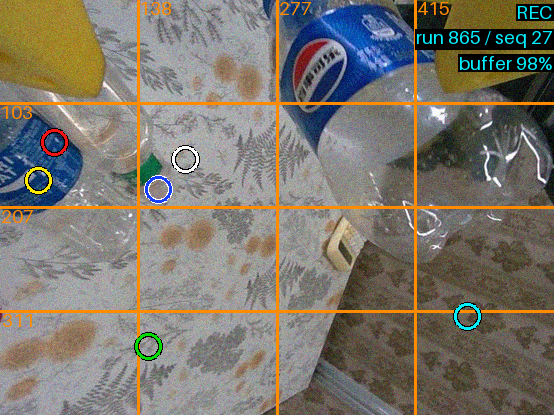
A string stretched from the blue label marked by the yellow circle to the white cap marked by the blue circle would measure 4.1 inches.
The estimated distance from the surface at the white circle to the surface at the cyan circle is 27.2 inches.
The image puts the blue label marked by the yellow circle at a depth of 8.6 inches.
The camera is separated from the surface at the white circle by 14.7 inches.
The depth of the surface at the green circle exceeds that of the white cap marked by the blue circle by 4.3 inches.
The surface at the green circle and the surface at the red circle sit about 11.4 inches from each other.
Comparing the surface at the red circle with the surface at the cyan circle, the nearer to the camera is the surface at the red circle.
